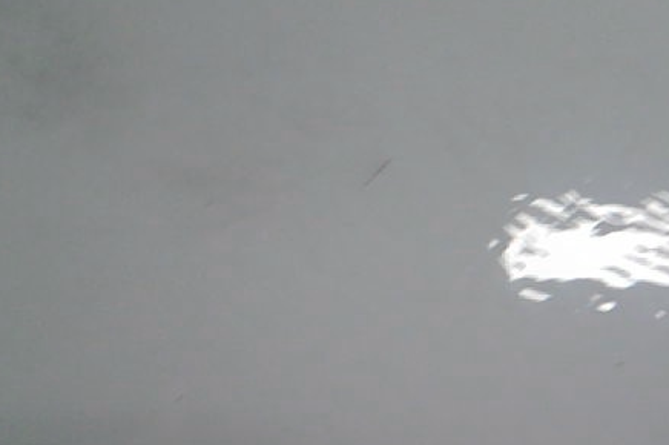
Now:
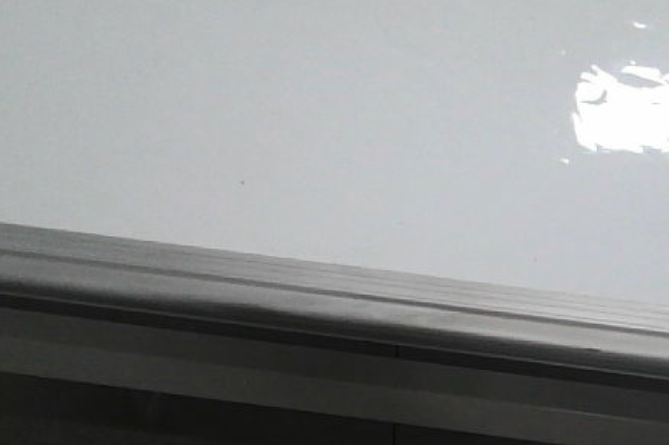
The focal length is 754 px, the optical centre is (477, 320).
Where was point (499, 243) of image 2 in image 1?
[420, 442]
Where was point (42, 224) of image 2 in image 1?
out of view
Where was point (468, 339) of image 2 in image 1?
out of view
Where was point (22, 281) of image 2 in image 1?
out of view
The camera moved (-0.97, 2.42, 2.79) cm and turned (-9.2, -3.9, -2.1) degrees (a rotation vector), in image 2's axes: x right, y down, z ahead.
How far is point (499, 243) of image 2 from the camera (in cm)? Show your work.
Match in image 1: (420, 442)
Lens distortion: small
With the camera's turn undone = (420, 442) rotated by (9.2, 3.9, 2.1) degrees = (470, 318)
Disparity in y = 318 - 243 = 75 px
Pixels from centre = 318 - 320 = -2 px
Depth = (focal length * move down - pixels from centre * move ahead) / disparity = (754 * 2.42 - (-2) * 2.79) / 75 = (1824.68 - (-5.58)) / 75 = 1830.26 / 75 = 24.4 cm
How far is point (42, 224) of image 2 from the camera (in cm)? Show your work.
Match in image 1: out of view, so can't triangulate
Depth: about 24.5 cm
